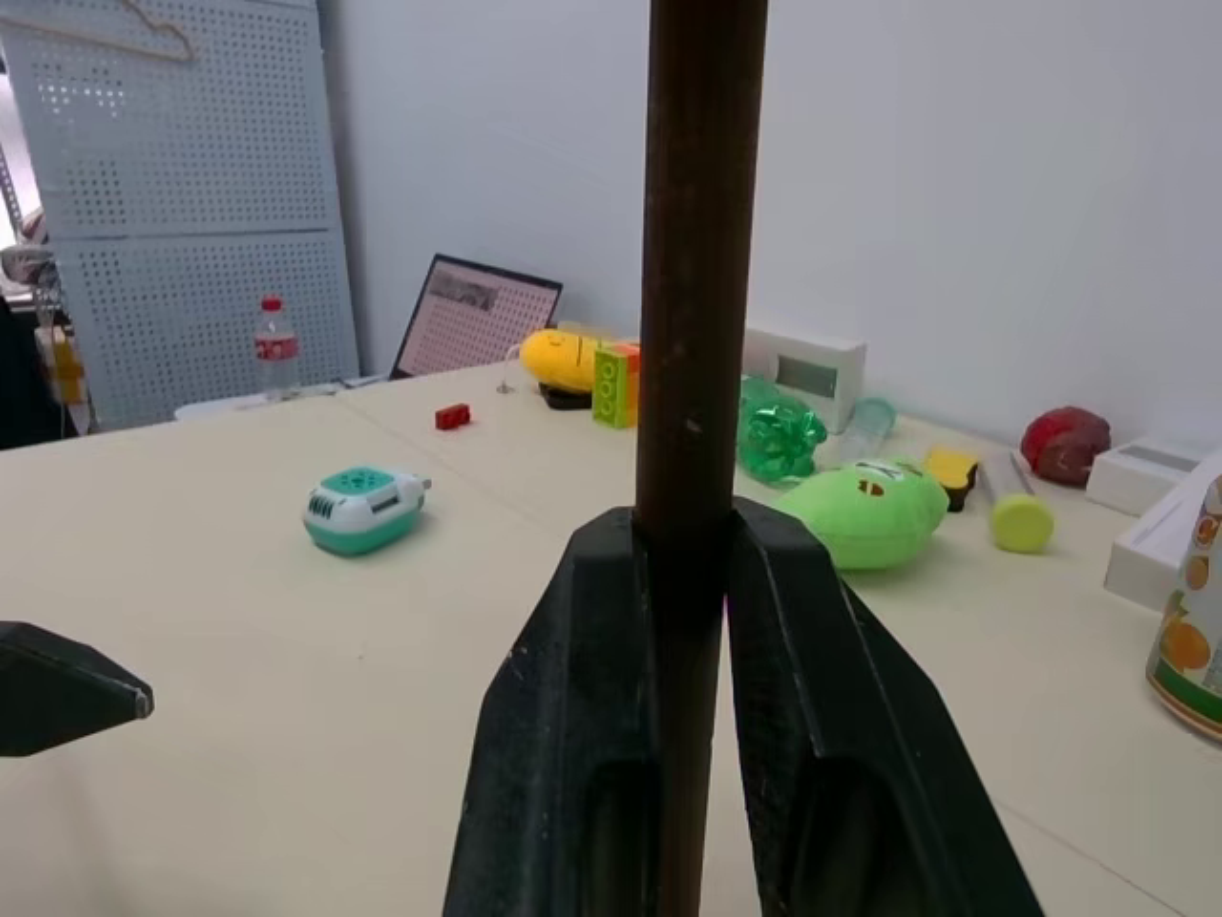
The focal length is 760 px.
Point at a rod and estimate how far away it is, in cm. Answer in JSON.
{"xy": [707, 42], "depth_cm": 7.2}
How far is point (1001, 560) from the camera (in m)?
0.463
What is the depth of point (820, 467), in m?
0.563
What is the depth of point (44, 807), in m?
0.257
